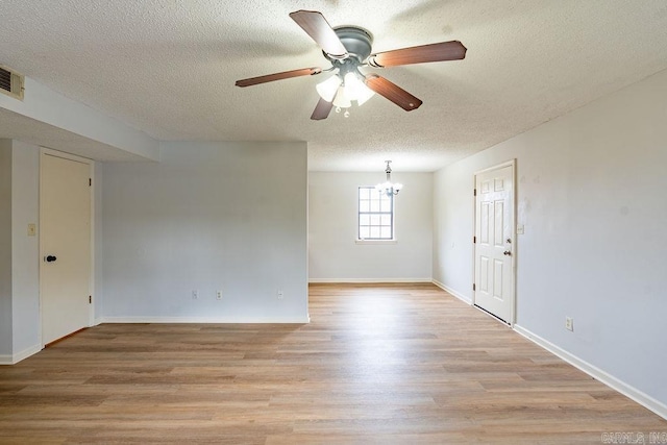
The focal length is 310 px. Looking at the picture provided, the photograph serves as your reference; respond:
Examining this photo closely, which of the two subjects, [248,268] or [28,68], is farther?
[248,268]

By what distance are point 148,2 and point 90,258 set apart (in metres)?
3.63

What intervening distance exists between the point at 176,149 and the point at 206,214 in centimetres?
94

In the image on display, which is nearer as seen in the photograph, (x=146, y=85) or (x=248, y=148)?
(x=146, y=85)

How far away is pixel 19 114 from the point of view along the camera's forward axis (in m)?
2.27

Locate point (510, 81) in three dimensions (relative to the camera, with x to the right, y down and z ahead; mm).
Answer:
(1323, -1054, 2348)

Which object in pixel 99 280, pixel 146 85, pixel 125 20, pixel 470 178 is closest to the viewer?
pixel 125 20

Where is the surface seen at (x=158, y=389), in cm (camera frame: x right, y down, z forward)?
(-142, 135, 254)

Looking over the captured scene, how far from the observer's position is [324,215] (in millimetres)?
6797

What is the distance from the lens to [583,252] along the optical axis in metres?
2.86

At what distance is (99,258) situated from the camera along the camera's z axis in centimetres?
411

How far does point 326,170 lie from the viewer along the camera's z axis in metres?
6.56

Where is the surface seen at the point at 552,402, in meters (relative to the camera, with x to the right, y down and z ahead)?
(1.65, 1.36, 2.36)

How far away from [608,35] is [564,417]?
2.45 m

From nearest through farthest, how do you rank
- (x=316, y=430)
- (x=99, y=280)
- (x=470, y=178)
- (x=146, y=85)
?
(x=316, y=430) < (x=146, y=85) < (x=99, y=280) < (x=470, y=178)

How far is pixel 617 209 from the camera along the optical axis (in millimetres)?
2523

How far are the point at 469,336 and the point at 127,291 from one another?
4.38 m

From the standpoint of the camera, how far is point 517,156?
3.82 metres

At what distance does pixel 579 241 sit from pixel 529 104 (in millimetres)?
1333

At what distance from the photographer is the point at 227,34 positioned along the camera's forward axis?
176 centimetres

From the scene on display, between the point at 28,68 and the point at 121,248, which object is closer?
the point at 28,68

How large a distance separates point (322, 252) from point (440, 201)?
2686 millimetres

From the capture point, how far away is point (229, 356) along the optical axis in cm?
314
